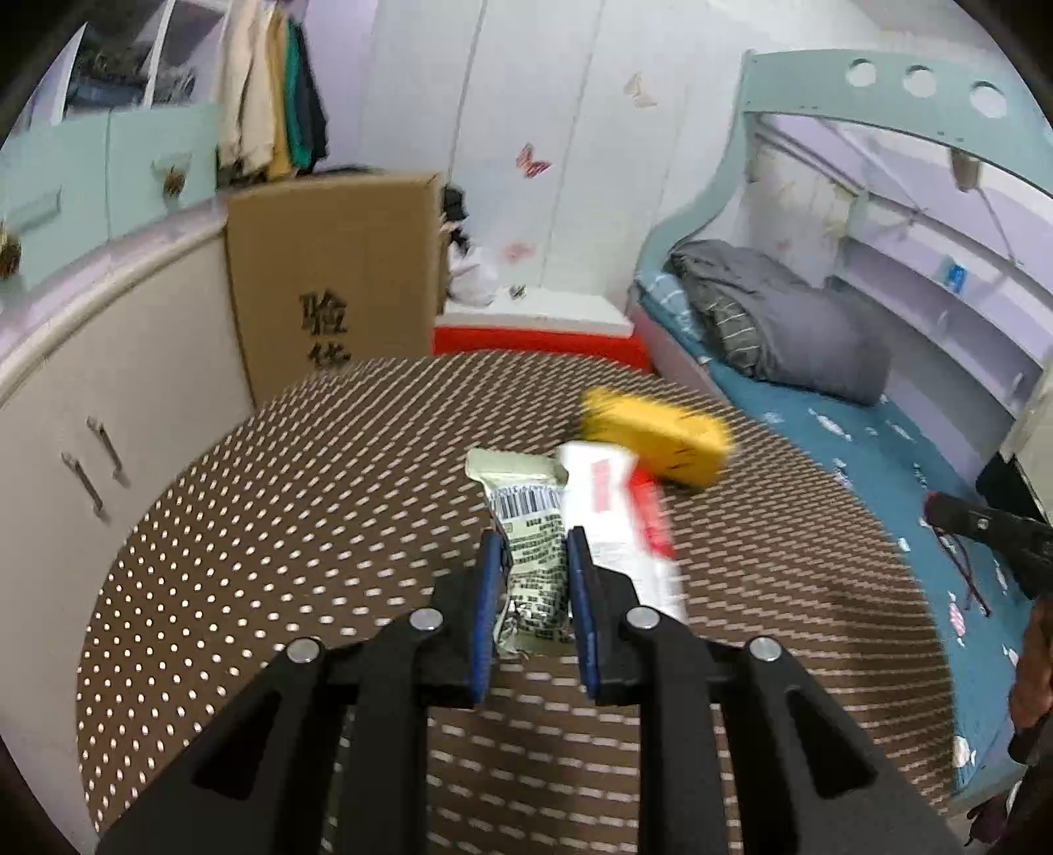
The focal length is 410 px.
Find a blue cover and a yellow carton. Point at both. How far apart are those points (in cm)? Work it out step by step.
Blue cover: pixel (875, 464), depth ≈ 87.4 cm
Yellow carton: pixel (685, 446), depth ≈ 22.8 cm
Offset in the image plane ≈ 93.7 cm
Depth offset = 87.4 - 22.8 = 64.6 cm
Distance = sqrt(offset in the image plane^2 + depth offset^2) = sqrt(93.7^2 + 64.6^2) = 113.8 cm
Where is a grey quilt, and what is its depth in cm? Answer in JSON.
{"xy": [769, 325], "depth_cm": 102.5}
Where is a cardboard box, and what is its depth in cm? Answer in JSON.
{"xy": [334, 262], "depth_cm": 67.3}
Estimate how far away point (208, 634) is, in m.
0.127
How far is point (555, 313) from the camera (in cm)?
132.4
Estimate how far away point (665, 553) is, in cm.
20.2
